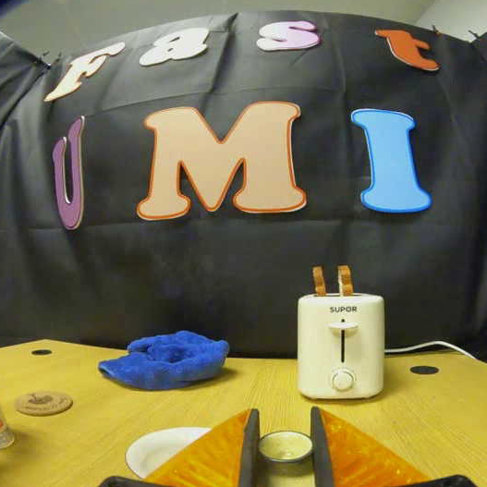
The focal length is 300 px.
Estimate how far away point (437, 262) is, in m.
0.61
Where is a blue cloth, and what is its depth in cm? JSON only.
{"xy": [178, 359], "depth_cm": 51.7}
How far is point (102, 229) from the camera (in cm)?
61.8
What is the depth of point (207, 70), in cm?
62.0
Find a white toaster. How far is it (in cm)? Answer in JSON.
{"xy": [338, 320], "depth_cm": 41.8}
